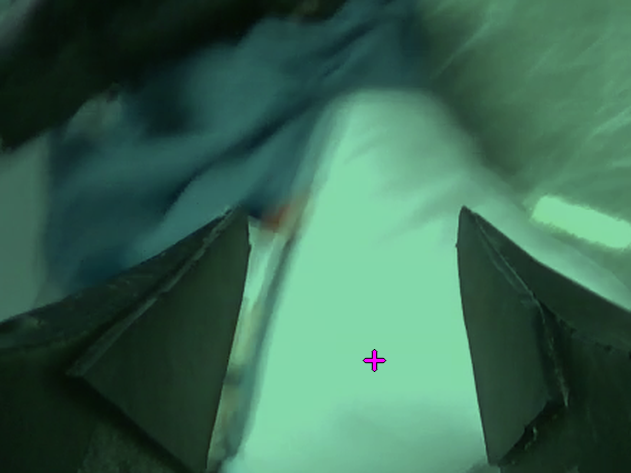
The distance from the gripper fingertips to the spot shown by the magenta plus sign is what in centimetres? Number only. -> 15.1
